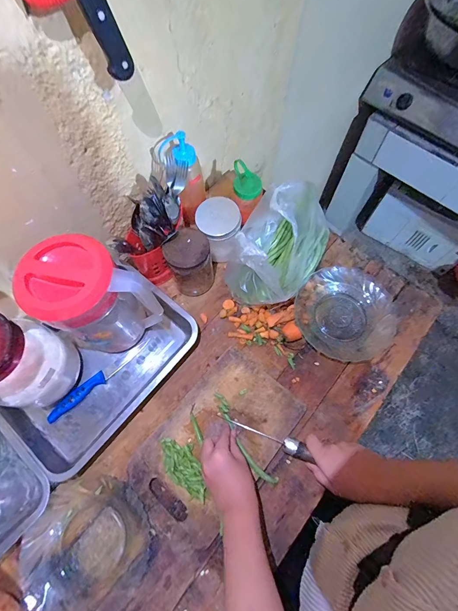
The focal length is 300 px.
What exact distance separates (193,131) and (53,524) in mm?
720

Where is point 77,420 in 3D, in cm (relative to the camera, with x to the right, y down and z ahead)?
(-27.2, 20.7, 54.6)

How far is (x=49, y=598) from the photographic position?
0.435 metres

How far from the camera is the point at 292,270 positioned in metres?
0.596

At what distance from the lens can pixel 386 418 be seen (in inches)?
48.29

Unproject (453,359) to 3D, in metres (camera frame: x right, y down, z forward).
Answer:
(0.982, 0.234, 1.317)

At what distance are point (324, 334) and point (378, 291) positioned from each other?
0.137m

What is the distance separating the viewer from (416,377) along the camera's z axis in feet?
4.234

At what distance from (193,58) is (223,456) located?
2.065ft

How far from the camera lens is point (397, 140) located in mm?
1082

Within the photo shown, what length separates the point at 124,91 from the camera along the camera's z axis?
1.445 feet

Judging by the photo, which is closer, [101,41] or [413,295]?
[101,41]

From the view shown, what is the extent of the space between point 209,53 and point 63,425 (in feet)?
2.266

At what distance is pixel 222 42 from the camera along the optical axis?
20.28 inches

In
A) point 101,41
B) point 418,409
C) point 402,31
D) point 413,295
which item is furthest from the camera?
point 418,409

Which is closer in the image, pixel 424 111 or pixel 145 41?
pixel 145 41

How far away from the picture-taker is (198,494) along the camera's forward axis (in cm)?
47.7

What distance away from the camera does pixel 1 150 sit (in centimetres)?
37.6

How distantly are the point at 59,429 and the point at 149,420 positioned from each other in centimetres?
15.8

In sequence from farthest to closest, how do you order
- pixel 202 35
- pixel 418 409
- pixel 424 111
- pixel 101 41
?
pixel 418 409 → pixel 424 111 → pixel 202 35 → pixel 101 41

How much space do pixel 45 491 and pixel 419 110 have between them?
4.686 ft

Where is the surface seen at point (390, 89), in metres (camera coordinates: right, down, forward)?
(0.541, -0.726, 1.007)

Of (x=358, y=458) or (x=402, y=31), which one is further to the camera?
(x=402, y=31)
